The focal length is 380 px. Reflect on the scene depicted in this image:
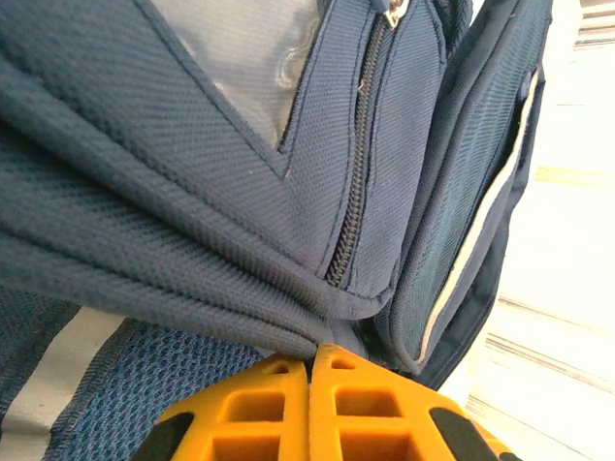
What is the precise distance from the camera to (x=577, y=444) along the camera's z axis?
0.56 meters

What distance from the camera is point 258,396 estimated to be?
72 millimetres

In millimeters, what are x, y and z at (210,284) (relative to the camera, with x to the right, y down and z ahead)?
(-16, 9, 64)

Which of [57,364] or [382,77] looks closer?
[57,364]

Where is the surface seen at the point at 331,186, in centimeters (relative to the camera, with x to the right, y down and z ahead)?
(0.6, -1.2, 10.0)

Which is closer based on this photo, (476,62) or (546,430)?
(476,62)

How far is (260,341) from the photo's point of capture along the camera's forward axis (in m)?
0.07

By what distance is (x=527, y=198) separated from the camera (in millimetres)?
643

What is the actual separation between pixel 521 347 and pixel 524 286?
0.10 metres

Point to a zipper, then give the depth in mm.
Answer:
[352,191], 108 mm

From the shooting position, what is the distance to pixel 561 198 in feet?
2.01

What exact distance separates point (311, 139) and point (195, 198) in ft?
0.14

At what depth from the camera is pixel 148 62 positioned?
0.179ft

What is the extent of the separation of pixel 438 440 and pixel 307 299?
0.134ft

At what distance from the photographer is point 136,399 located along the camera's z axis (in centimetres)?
9.3

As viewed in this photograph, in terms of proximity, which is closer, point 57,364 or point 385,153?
point 57,364

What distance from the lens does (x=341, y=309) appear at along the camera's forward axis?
10.2 cm

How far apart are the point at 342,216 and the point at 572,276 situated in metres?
0.64
